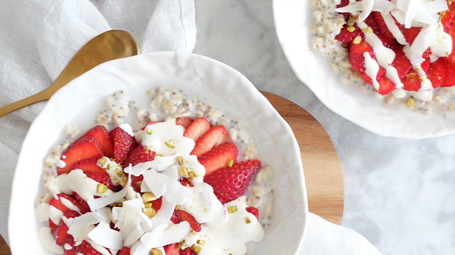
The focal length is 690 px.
Prompt: longest dimension the red strawberry near (x=232, y=179)
[cm] Leave out the unit.
Response: 3.5

Prompt: How wide must the gripper open to fit around the coconut flake near (x=165, y=235), in cm? Leave out the unit.
Response: 1.3

Prompt: Can u tell how long the coconut flake near (x=165, y=235) is
[cm] Leave out the unit.
Response: 3.1

Prompt: depth from camera for the red strawberry near (x=232, y=179)
[cm] Leave out the unit.
Response: 44.5

